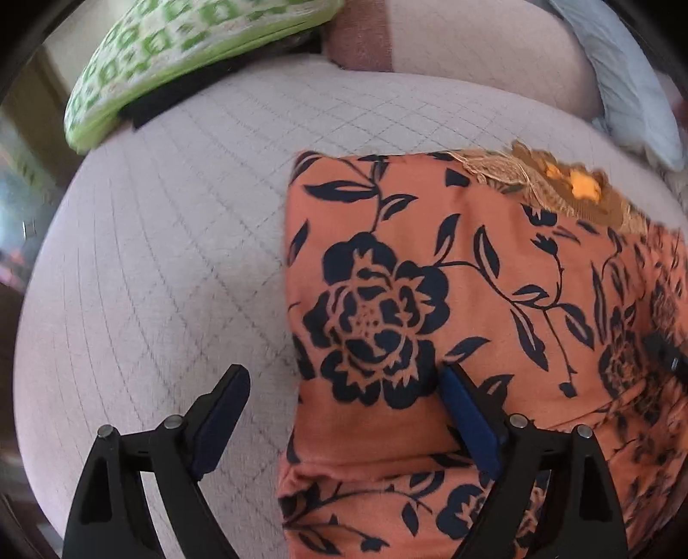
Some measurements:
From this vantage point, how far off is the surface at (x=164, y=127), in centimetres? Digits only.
29.2
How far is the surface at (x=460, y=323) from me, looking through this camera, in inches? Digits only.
4.9
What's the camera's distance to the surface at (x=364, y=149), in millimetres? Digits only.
225
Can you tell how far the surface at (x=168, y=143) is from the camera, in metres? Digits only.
0.270
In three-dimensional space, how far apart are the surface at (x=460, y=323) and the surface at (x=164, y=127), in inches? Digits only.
19.1
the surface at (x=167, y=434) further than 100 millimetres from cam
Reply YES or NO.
NO
